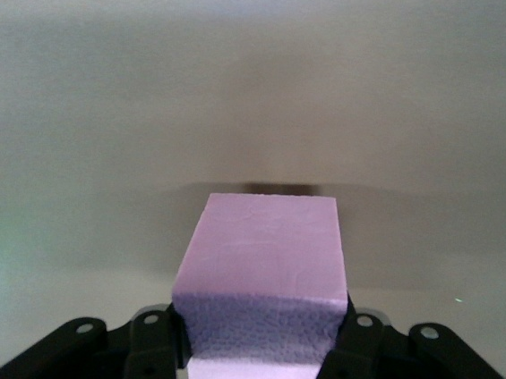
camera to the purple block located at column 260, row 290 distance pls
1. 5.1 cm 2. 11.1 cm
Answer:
2
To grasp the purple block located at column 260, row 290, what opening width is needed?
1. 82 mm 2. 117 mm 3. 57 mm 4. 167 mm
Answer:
3
